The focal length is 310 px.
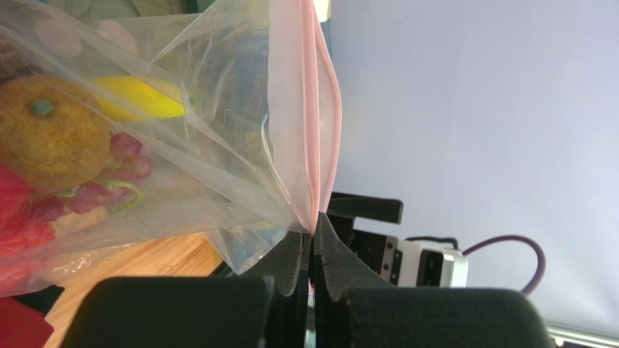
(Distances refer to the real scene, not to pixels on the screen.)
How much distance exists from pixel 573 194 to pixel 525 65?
31.6 centimetres

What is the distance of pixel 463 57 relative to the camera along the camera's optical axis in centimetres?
67.2

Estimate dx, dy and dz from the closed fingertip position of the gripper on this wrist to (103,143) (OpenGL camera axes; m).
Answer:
(-0.170, 0.046, -0.102)

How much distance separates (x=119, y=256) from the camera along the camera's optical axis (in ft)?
1.303

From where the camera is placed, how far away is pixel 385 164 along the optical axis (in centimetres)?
80.4

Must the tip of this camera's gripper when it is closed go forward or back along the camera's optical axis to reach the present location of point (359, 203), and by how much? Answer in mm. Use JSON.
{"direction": "forward", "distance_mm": 152}

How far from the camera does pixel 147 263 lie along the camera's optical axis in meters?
0.441

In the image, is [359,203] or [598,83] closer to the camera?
[359,203]

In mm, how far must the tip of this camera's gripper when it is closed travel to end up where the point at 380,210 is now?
163

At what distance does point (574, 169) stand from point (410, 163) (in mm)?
350

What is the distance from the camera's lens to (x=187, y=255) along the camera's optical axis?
520 mm

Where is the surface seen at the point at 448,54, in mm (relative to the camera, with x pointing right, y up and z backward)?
(292, 267, -678)

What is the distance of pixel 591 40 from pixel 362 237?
0.642 m

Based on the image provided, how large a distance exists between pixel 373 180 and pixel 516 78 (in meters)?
0.388

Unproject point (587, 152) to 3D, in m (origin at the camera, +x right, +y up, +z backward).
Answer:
(0.590, 0.053, -0.670)

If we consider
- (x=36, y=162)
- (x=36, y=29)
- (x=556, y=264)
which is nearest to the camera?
(x=36, y=162)

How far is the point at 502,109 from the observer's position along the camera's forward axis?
0.686 meters

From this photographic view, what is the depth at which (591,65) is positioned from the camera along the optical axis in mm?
610

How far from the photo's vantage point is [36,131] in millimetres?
244

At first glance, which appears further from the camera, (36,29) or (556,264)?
(556,264)

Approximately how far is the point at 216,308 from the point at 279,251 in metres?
0.063

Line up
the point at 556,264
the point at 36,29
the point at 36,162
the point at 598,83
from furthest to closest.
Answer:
the point at 556,264
the point at 598,83
the point at 36,29
the point at 36,162

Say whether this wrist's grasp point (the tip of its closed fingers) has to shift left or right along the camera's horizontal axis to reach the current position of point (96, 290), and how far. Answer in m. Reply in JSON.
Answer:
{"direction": "left", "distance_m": 0.022}

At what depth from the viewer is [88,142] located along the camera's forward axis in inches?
9.89

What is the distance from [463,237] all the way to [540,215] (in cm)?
18.1

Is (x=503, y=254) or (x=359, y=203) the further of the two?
(x=503, y=254)

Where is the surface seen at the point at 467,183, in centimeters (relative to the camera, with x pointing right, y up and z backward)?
(37.6, -1.7, -76.4)
